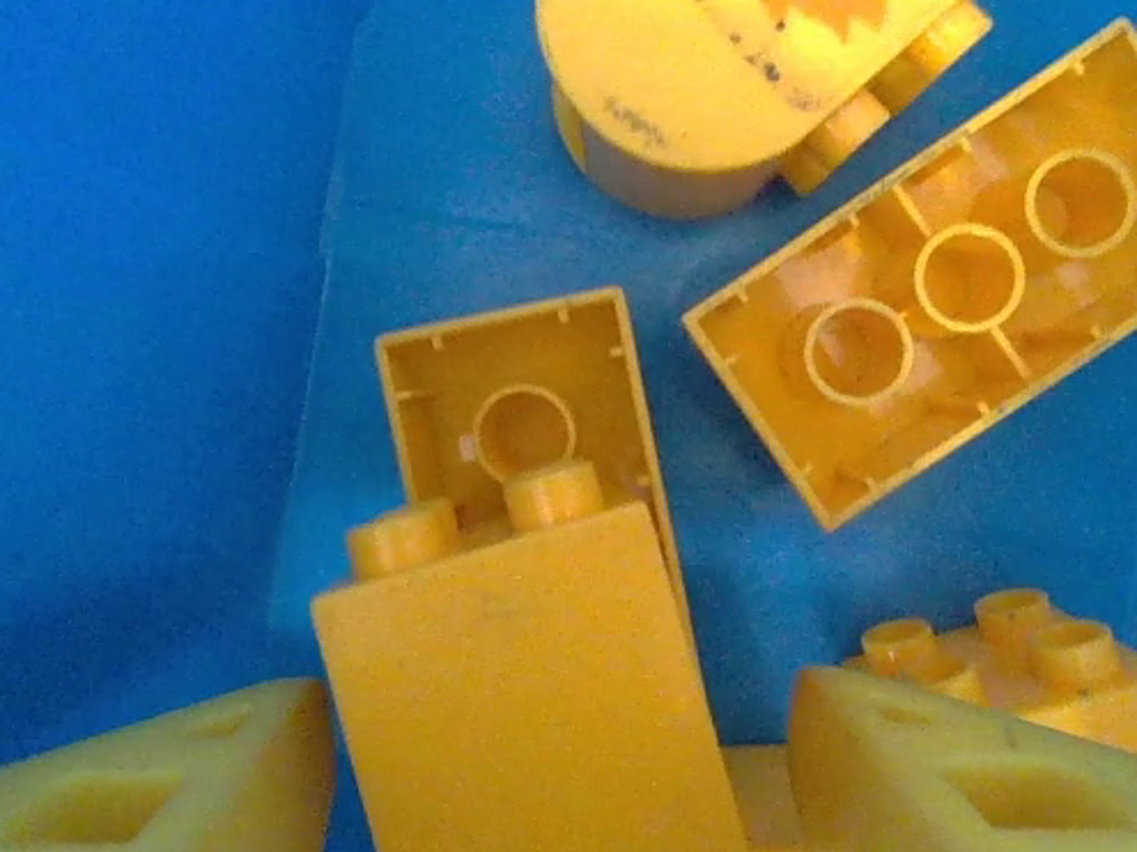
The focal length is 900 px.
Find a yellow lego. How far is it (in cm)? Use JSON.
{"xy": [1083, 203], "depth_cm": 11.0}
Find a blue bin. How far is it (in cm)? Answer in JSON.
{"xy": [315, 79], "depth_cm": 12.0}
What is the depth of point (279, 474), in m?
0.13
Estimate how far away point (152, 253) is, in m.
0.09
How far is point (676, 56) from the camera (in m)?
0.10
